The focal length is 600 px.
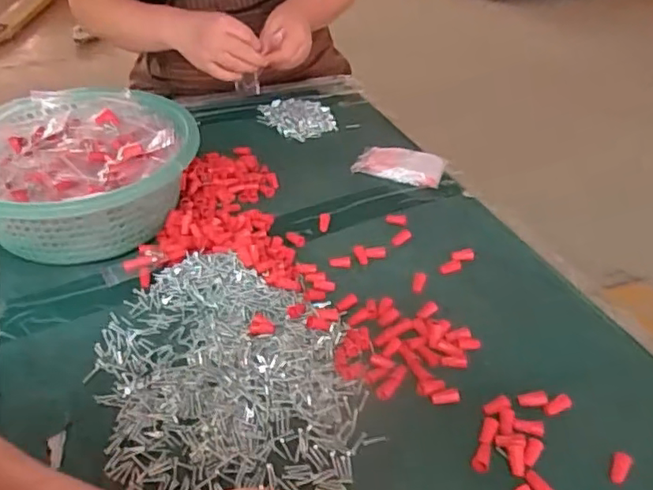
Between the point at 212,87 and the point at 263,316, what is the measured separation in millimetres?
616

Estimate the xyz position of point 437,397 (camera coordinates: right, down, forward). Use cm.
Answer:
(9.3, 12.8, 51.4)

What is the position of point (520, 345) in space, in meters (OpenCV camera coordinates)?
(0.178, 0.093, 0.570)

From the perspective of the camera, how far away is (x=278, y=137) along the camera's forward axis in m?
0.911

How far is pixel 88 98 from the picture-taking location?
2.488 ft

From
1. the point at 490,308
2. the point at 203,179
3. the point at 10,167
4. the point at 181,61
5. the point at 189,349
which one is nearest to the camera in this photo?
the point at 189,349

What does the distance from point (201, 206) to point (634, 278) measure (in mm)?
1640

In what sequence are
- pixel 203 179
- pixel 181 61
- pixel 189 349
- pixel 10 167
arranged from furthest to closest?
pixel 181 61 → pixel 203 179 → pixel 10 167 → pixel 189 349

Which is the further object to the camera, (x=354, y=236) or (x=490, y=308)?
(x=354, y=236)

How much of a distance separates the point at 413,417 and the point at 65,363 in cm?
31.4

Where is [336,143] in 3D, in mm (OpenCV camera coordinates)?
(15, -153, 910)

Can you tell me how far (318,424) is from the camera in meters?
0.494

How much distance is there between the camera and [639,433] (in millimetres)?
500

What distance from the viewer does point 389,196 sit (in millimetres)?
783

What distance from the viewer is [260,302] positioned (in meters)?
0.595

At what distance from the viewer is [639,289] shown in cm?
192.6

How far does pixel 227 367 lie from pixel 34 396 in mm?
170

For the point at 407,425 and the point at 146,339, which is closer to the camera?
the point at 407,425

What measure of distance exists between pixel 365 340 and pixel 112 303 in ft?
0.851

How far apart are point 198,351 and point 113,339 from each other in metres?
0.087

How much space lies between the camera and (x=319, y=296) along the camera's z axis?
2.002 feet

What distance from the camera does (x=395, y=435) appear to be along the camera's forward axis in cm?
48.5

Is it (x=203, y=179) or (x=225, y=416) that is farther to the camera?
(x=203, y=179)
